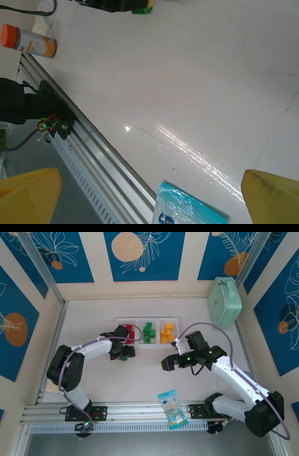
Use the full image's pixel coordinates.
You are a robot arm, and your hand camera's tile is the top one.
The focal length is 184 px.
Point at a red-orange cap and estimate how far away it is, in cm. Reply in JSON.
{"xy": [8, 36], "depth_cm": 40.5}
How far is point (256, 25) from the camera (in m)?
0.201
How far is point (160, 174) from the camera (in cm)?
27.4
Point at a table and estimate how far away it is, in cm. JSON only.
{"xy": [186, 70], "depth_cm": 25.1}
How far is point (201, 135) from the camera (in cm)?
23.7
